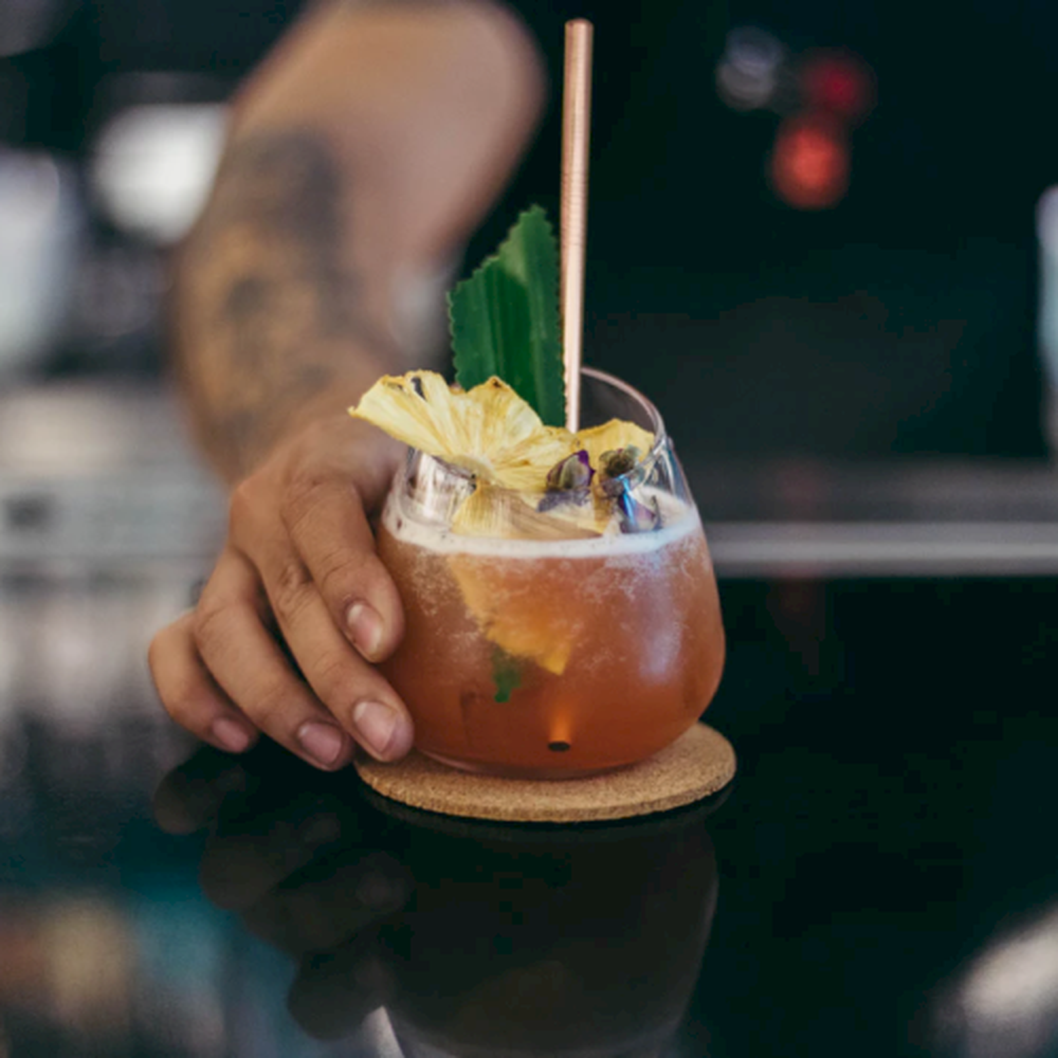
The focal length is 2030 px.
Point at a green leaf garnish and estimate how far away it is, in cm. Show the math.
Location: (515, 318)
Endpoints: (521, 214), (544, 424)
Size in the image = √((544 − 521)² + (424 − 214)²) = 211 px
Actual size ≈ 5.9 cm
Depth = focal length × actual size ÷ size in the image = 2030 × 5.9 ÷ 211 = 56.8 cm
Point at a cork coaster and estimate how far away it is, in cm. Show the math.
Location: (563, 796)
Endpoints: (377, 792), (733, 775)
Size in the image = √((733 − 377)² + (792 − 775)²) = 356 px
Actual size ≈ 9.6 cm
Depth = focal length × actual size ÷ size in the image = 2030 × 9.6 ÷ 356 = 54.7 cm
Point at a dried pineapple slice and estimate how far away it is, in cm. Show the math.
Location: (468, 428)
Endpoints: (365, 394), (563, 458)
Size in the image = √((563 − 365)² + (458 − 394)²) = 208 px
Actual size ≈ 5.5 cm
Depth = focal length × actual size ÷ size in the image = 2030 × 5.5 ÷ 208 = 53.7 cm
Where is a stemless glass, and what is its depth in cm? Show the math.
Location: (553, 618)
Endpoints: (409, 703), (701, 534)
Size in the image = √((701 − 409)² + (703 − 534)²) = 337 px
Actual size ≈ 9.1 cm
Depth = focal length × actual size ÷ size in the image = 2030 × 9.1 ÷ 337 = 54.8 cm
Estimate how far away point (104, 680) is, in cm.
66.0
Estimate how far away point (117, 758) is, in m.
0.586
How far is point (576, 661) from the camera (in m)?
0.539
